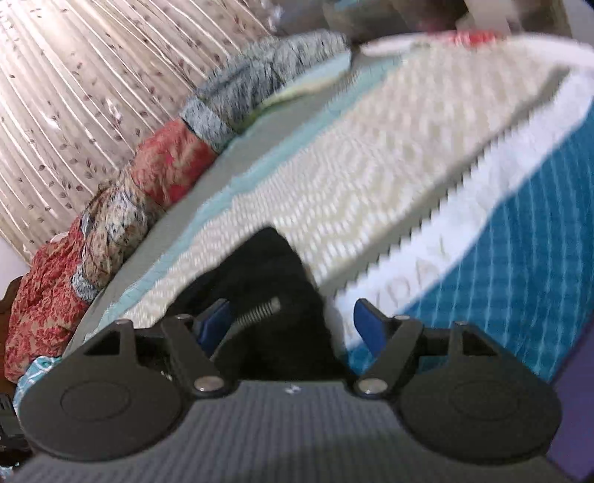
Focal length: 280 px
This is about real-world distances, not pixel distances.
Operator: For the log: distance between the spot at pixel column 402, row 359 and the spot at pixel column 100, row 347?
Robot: ~3.4 inches
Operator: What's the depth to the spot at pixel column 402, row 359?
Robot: ~2.5 inches
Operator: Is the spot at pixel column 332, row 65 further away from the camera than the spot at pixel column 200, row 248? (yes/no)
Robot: Yes
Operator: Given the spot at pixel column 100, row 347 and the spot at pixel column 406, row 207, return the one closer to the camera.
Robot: The spot at pixel column 100, row 347
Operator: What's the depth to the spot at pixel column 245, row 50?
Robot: ~32.6 inches
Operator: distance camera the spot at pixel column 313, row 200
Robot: ~10.8 inches
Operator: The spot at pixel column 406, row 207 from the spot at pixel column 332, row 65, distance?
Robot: ~21.9 inches
